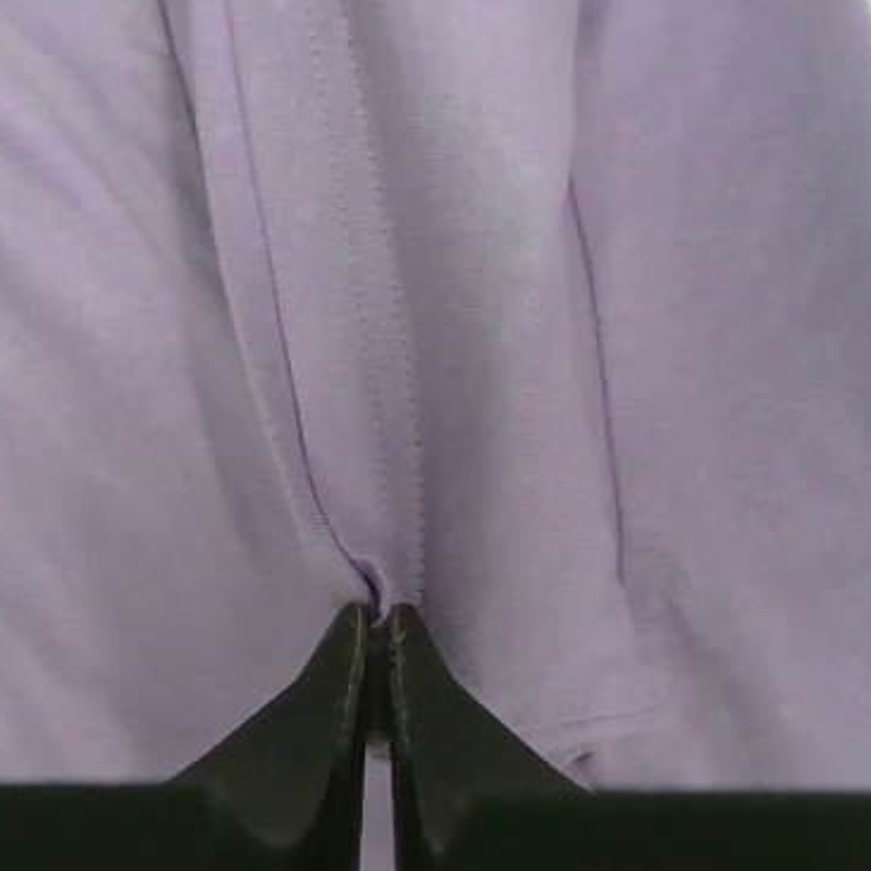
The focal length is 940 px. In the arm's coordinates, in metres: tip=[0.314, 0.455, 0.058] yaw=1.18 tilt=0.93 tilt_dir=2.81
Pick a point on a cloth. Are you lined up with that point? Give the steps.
Cloth: pixel (235, 280)
Going straight down, the gripper lands at: (398, 611)
Error right in the image ≈ -0.029 m
Error up in the image ≈ 0.063 m
Image right, in the arm's axes = (cos(yaw), sin(yaw)) = (cos(1.18), sin(1.18)) = (0.381, 0.925)
Image up, in the arm's axes = (-sin(yaw), cos(yaw)) = (-0.925, 0.381)
Move = error right · image right + error up · image up = -0.029 · (0.381, 0.925) + 0.063 · (-0.925, 0.381) = (-0.069, -0.003) m
Target = tip + move = (0.314, 0.455) + (-0.069, -0.003) = (0.245, 0.452) m
Length of the move = √((-0.069)² + (-0.003)²) = 0.069 m
Lined up (within 0.02 m)? 0.069 ≥ 0.02, so no
